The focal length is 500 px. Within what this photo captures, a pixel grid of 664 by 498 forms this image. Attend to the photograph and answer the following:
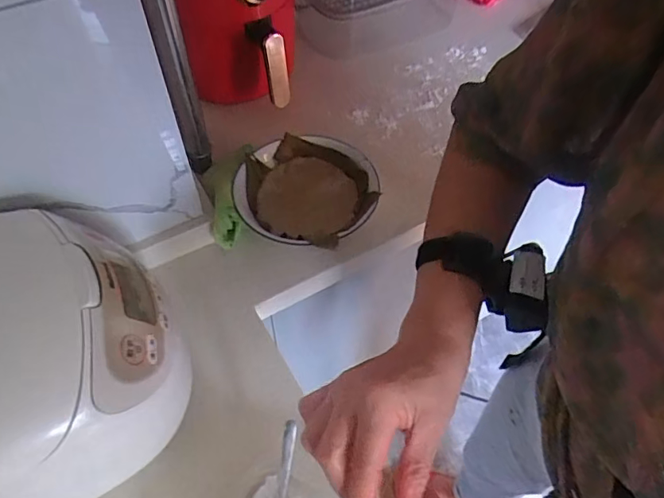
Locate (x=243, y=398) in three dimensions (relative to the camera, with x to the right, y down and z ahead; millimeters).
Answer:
(-102, 173, 567)

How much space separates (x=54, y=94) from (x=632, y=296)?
50.9 cm

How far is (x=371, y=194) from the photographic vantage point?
26.74 inches

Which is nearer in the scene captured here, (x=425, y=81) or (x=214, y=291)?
(x=214, y=291)

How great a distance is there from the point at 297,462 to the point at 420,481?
0.703ft

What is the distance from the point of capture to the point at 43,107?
1.578ft

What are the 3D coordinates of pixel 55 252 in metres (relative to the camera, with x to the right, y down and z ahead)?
(-0.240, 0.003, 0.419)

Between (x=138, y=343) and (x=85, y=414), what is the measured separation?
2.74 inches

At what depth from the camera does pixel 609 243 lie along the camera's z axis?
0.954ft

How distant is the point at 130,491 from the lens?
0.50 m

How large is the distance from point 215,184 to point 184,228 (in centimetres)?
9.1

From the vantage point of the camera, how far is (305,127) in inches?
35.56

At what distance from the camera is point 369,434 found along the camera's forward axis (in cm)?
31.1

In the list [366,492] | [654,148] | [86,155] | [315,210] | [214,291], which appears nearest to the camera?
[654,148]

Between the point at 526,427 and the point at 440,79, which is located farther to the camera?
the point at 440,79

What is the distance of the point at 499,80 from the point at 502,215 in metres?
0.11

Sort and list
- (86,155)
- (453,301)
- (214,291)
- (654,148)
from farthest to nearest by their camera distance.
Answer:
(214,291) > (86,155) > (453,301) > (654,148)

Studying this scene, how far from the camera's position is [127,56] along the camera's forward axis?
1.648 ft

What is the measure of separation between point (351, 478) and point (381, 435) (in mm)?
33

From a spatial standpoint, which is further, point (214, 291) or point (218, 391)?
point (214, 291)

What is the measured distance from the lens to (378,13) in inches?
35.45

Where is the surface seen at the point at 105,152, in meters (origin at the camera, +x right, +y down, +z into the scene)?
(-0.266, -0.113, 0.570)

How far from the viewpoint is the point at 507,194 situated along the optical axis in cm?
42.9
